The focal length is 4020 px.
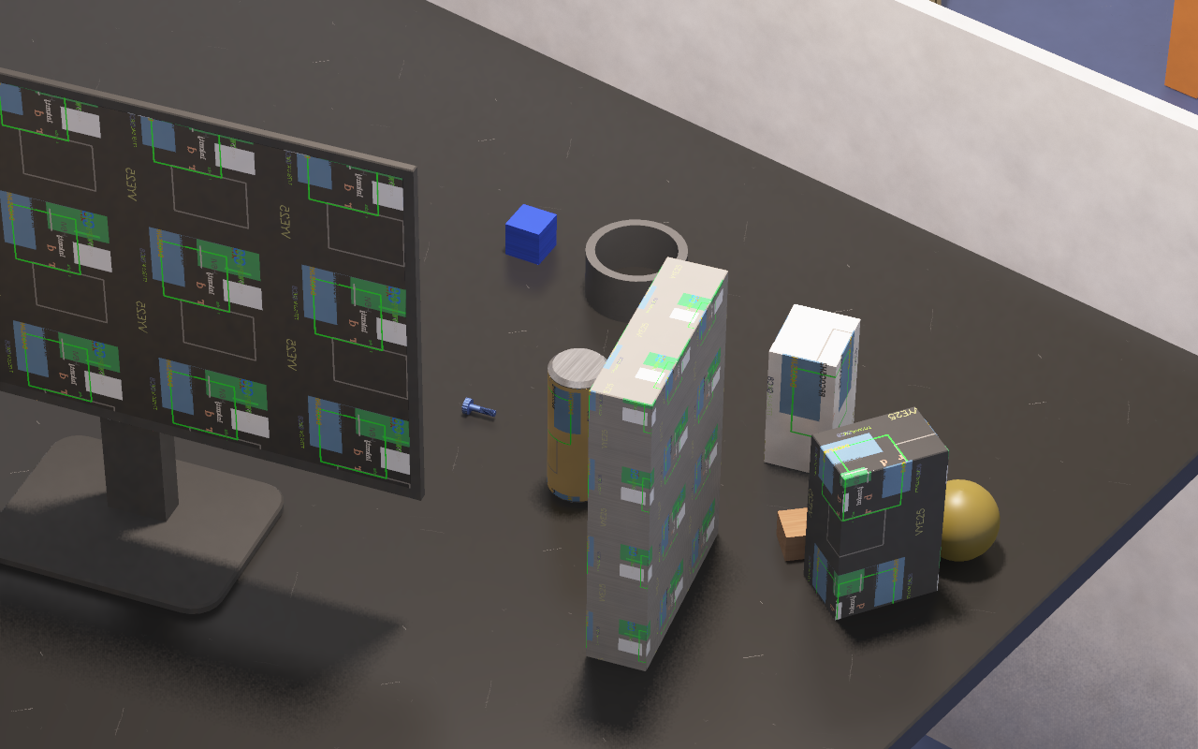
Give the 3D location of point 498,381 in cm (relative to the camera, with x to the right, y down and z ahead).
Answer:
(-9.0, 0.6, 357.4)

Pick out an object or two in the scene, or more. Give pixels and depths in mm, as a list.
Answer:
- bolt (471, 406): 3531 mm
- box (655, 462): 3155 mm

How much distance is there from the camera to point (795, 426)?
3.453m

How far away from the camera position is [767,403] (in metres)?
3.448

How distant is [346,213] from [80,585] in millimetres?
458

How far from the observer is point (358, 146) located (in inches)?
151.54

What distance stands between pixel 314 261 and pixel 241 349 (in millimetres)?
129

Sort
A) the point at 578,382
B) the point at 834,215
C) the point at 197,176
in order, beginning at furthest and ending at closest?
1. the point at 834,215
2. the point at 578,382
3. the point at 197,176

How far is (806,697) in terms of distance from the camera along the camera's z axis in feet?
10.699

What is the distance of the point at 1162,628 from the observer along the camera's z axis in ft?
13.173

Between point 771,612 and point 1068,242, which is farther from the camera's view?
point 1068,242

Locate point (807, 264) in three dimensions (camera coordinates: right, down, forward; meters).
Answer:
(0.192, -0.102, 3.712)

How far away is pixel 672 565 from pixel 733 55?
0.855 m

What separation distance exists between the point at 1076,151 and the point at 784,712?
76.6 cm

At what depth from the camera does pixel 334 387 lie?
3224 millimetres

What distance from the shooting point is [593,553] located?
3.223 metres

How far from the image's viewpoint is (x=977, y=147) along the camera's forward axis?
3843mm

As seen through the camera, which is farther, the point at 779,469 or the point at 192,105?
the point at 192,105
